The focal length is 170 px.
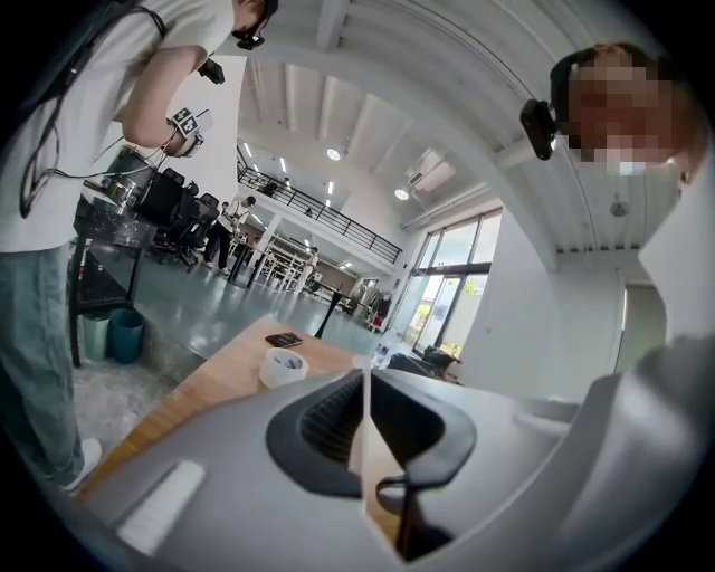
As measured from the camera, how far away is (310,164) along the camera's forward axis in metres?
4.675

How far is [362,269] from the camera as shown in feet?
20.772

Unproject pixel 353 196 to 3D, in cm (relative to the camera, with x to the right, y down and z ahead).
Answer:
(-24.4, -308.3, 535.7)

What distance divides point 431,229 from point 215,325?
247.95 inches

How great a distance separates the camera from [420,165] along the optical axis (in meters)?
3.923

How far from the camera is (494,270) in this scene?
276.4 cm

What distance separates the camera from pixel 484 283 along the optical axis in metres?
3.209

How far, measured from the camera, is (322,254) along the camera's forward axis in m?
5.961

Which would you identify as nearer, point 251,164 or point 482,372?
point 482,372

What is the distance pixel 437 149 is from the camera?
128.43 inches

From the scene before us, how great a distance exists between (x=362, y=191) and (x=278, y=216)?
2944 mm

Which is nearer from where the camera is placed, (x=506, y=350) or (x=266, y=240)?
(x=506, y=350)

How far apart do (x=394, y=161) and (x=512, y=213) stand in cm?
403.3

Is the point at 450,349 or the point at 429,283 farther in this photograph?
the point at 429,283

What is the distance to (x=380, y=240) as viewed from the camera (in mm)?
6087

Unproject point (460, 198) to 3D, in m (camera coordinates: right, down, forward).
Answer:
(2.703, -2.378, 3.867)

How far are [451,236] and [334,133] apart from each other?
4.820 meters
